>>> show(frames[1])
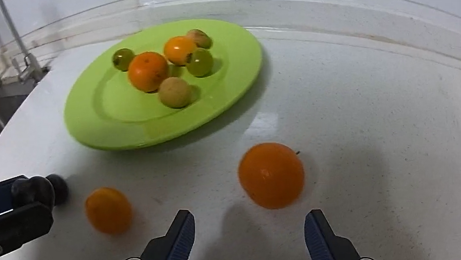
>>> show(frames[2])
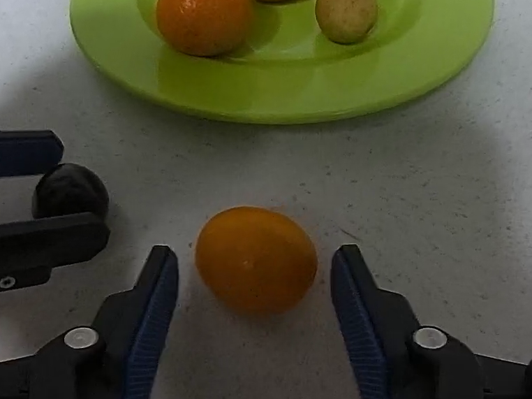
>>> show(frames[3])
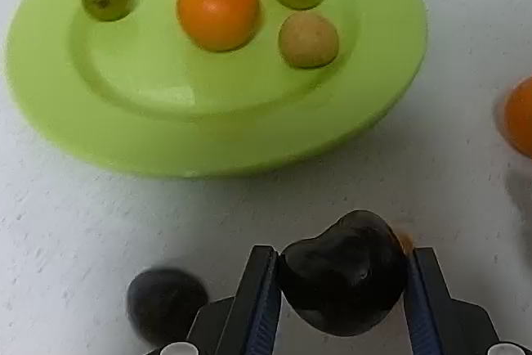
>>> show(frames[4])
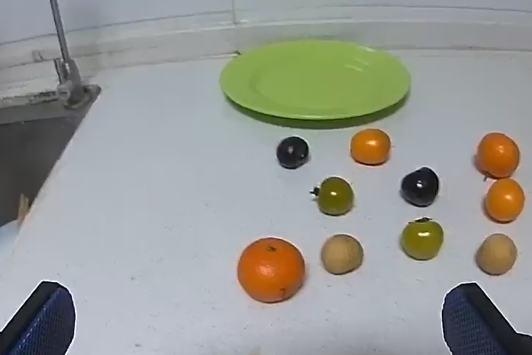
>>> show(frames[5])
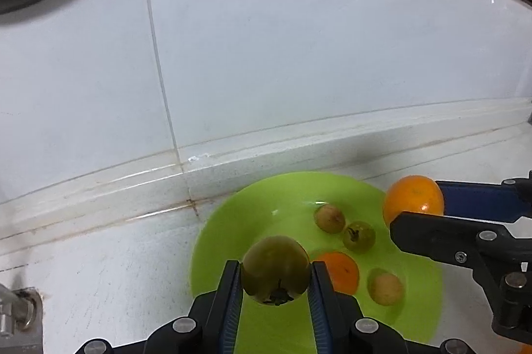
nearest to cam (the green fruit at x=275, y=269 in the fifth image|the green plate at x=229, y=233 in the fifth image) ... The green fruit
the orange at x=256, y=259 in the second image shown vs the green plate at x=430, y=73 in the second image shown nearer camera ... The orange
